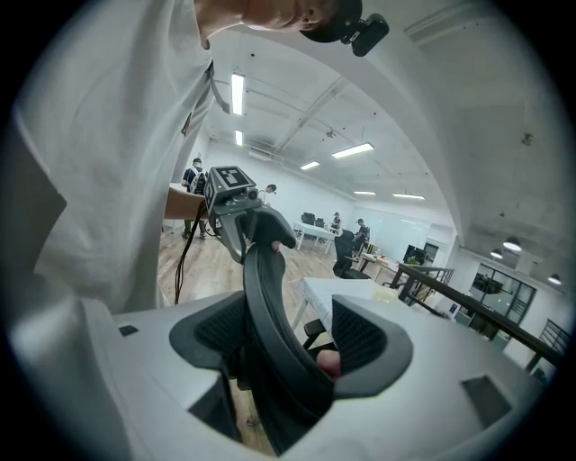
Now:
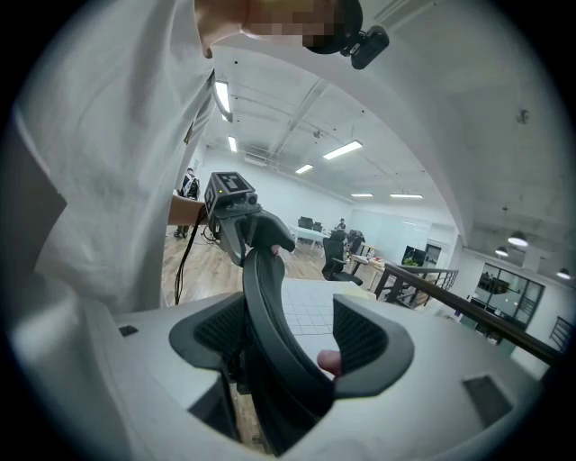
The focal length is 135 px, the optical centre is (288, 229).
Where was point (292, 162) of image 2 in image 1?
[296, 158]
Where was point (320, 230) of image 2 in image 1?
[323, 226]
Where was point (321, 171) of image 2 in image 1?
[325, 168]
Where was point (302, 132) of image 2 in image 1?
[312, 130]
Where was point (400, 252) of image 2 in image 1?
[401, 250]
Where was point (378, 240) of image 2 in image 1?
[378, 238]
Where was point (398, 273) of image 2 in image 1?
[408, 271]
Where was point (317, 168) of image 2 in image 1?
[322, 165]
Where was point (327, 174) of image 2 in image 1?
[330, 170]
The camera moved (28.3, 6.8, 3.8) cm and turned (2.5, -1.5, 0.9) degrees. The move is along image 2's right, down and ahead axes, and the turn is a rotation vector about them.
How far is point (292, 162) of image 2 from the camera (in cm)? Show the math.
Match in image 1: (296, 158)
Lens distortion: small
Without the rotation = (296, 158) rotated by (-2.5, 1.5, -0.9) degrees = (298, 165)
Disparity in x = 298 - 292 = 6 px, too small to triangulate
Depth by eye ≈ 536.4 cm
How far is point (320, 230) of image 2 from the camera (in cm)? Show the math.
Match in image 1: (323, 226)
Lens distortion: small
Without the rotation = (323, 226) rotated by (-2.5, 1.5, -0.9) degrees = (327, 231)
Disparity in x = 327 - 320 = 7 px, too small to triangulate
Depth by eye ≈ 573.5 cm
